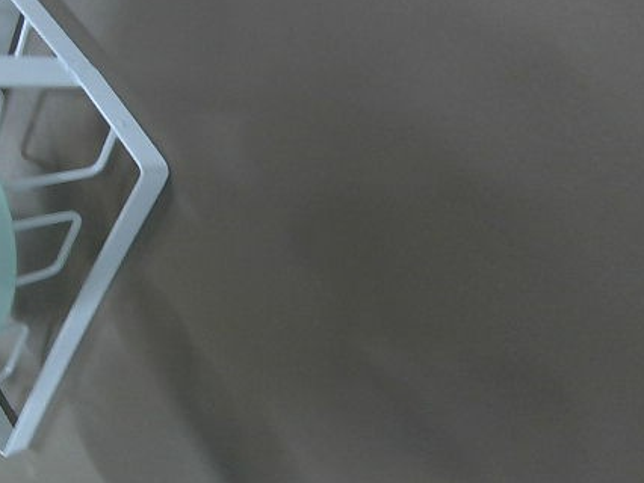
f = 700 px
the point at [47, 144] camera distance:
34.3 centimetres
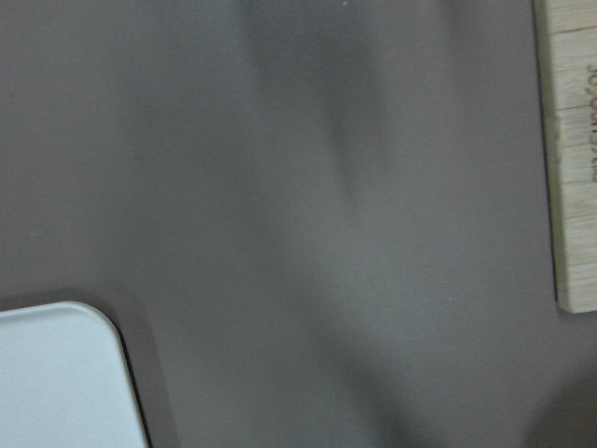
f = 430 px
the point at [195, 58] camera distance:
27.8 centimetres
